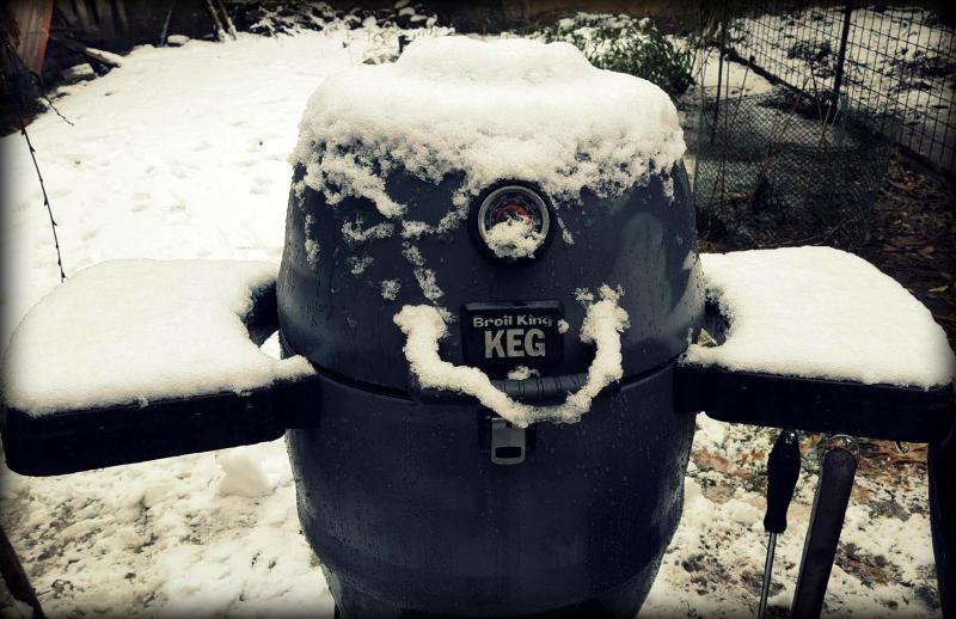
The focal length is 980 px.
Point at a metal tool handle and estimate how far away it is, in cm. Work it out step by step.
Location: (782, 479)
Endpoints: (773, 532), (789, 430)
Apparent size = √((789 − 773)² + (532 − 430)²) = 103 px
Physical size ≈ 13.7 cm
Distance = focal length × physical size ÷ apparent size = 980 × 13.7 ÷ 103 = 130.3 cm
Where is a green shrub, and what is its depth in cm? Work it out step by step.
Location: (627, 48)
Endpoints: (558, 22), (691, 73)
Apparent size = √((691 − 558)² + (73 − 22)²) = 142 px
Physical size ≈ 64.2 cm
Distance = focal length × physical size ÷ apparent size = 980 × 64.2 ÷ 142 = 443.1 cm
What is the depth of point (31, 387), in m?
1.080
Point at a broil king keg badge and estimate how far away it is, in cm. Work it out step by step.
Location: (512, 335)
Endpoints: (461, 337), (561, 333)
Apparent size = √((561 − 461)² + (337 − 333)²) = 100 px
Physical size ≈ 10.8 cm
Distance = focal length × physical size ÷ apparent size = 980 × 10.8 ÷ 100 = 105.8 cm
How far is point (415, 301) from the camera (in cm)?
108.1
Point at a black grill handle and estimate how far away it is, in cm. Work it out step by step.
Location: (513, 390)
Endpoints: (412, 394), (613, 387)
Apparent size = √((613 − 412)² + (394 − 387)²) = 201 px
Physical size ≈ 21.4 cm
Distance = focal length × physical size ÷ apparent size = 980 × 21.4 ÷ 201 = 104.3 cm
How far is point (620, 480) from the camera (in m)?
1.169
